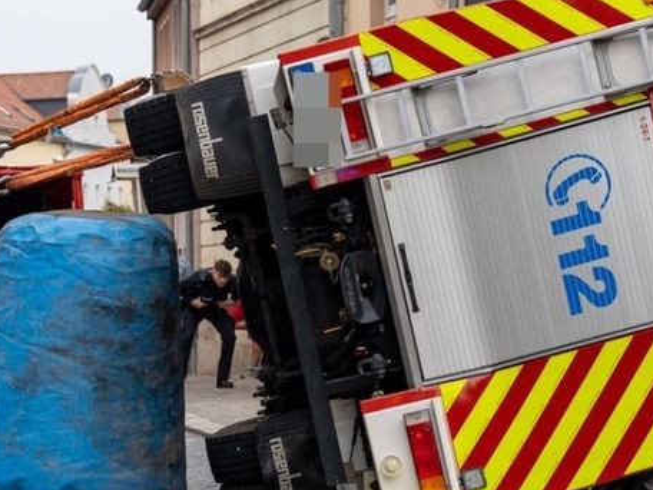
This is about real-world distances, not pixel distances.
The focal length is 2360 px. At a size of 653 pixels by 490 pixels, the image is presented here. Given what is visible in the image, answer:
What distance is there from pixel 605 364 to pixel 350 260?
3.86 ft

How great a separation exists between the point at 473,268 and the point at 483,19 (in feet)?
3.48

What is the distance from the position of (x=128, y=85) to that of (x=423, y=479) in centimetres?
338

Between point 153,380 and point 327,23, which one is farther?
point 327,23

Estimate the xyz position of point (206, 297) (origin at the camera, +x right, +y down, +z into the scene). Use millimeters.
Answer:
(-651, 285, 12875)

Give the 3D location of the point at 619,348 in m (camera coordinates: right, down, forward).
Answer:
(1.25, 0.44, 10.11)

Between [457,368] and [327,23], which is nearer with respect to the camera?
[457,368]

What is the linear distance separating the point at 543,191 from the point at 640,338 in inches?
29.7

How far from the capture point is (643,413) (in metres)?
10.1

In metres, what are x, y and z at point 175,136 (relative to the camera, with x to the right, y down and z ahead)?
(-0.67, -0.48, 10.45)

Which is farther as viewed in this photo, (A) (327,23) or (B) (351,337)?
(A) (327,23)

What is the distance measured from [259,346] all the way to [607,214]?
1992 millimetres

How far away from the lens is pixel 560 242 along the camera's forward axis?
10070mm

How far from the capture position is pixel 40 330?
440 inches

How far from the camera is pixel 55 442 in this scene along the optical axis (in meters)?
11.1

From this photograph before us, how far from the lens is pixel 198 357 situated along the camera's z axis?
34.2 meters

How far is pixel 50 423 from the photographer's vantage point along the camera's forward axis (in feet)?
36.3

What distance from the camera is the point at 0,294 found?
11288mm

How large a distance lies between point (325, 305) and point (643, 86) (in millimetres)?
1659

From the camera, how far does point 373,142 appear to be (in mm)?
10006

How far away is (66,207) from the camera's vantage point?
23360 millimetres
